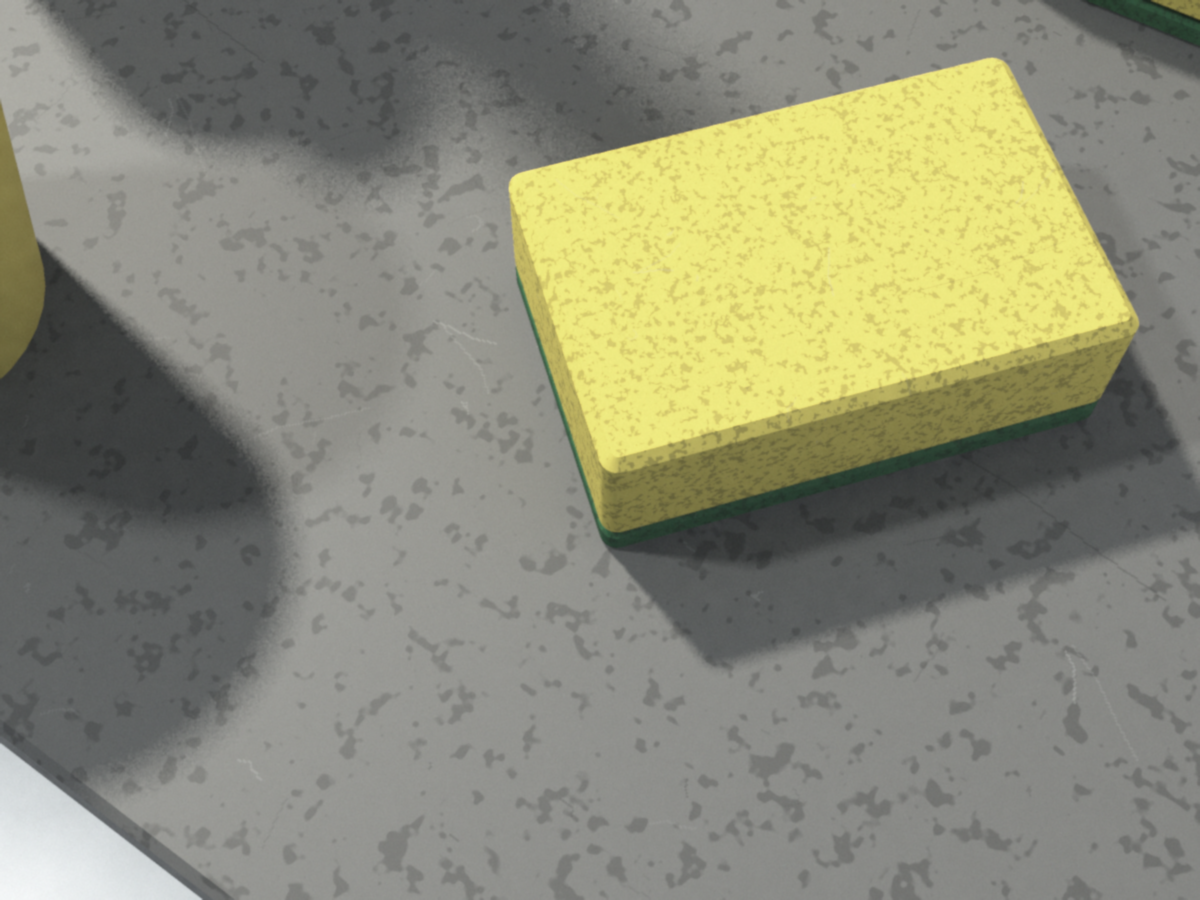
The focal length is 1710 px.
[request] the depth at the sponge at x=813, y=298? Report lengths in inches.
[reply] 11.6
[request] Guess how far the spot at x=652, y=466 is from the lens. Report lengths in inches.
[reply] 11.2
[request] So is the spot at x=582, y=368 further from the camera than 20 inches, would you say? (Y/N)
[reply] N
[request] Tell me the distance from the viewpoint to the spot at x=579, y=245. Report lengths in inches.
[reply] 11.8
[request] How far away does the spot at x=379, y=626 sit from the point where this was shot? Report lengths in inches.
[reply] 12.0
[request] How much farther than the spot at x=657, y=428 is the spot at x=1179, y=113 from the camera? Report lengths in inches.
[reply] 2.8
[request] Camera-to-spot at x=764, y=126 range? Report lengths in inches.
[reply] 12.3
